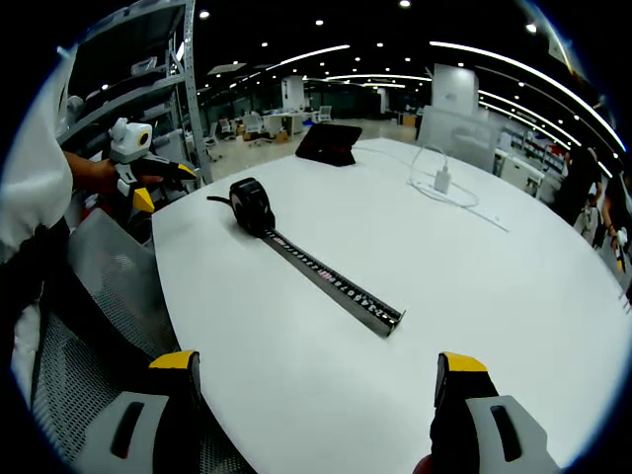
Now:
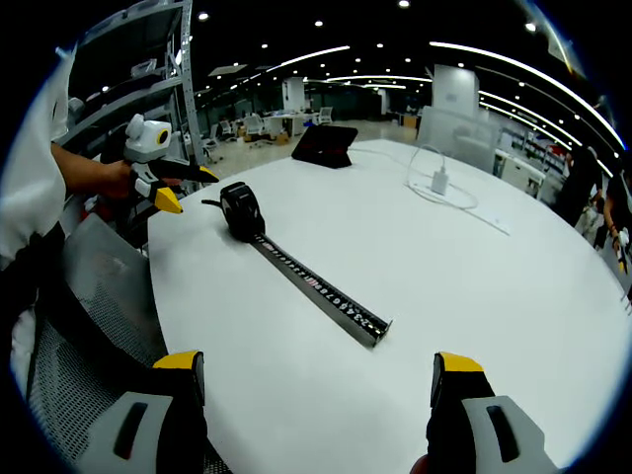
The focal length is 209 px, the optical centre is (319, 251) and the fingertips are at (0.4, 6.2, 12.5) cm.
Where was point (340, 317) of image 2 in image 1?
[355, 308]
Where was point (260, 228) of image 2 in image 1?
[270, 223]
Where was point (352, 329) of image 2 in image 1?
[366, 319]
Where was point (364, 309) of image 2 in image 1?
[378, 300]
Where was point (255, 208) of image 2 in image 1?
[265, 204]
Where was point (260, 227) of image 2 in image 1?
[270, 222]
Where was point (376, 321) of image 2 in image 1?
[389, 311]
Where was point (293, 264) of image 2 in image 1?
[306, 258]
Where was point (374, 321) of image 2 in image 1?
[388, 311]
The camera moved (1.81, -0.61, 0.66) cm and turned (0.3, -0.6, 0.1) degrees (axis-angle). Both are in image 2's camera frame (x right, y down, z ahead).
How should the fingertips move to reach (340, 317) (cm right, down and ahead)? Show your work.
Same point in image 1: (355, 308)
Lens distortion: small
With the camera's turn undone = (355, 308) rotated by (-0.3, 0.6, -0.1) degrees = (357, 309)
Disparity in x = 357 − 340 = 17 px
Pixels from centre = 357 − 319 = 38 px
Depth = (focal length × move right − pixels from centre × move ahead) ÷ disparity = (209 × 1.81 − 38 × 0.66) ÷ 17 = (378.29 − 25.08) ÷ 17 = 353.21 ÷ 17 = 20.8 cm
Right of the camera ≈ 2.2 cm
Down from the camera ≈ 6.9 cm
Offset = (right, down, depth) − fingertips = (2.2, 6.9, 20.8) − (0.4, 6.2, 12.5) = (1.8, 0.7, 8.3) cm
Between the fingers? no
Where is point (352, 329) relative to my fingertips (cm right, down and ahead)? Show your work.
Same point in image 1: (366, 319)
Lens distortion: small
With the camera's turn undone = (366, 319) rotated by (-0.3, 0.6, -0.1) degrees = (369, 320)
Disparity in x = 369 − 352 = 17 px
Pixels from centre = 369 − 319 = 50 px
Depth = (focal length × move right − pixels from centre × move ahead) ÷ disparity = (209 × 1.81 − 50 × 0.66) ÷ 17 = (378.29 − 33) ÷ 17 = 345.29 ÷ 17 = 20.3 cm
Right of the camera ≈ 3.4 cm
Down from the camera ≈ 8.1 cm
Offset = (right, down, depth) − fingertips = (3.4, 8.1, 20.3) − (0.4, 6.2, 12.5) = (3.0, 1.9, 7.8) cm
Between the fingers? no
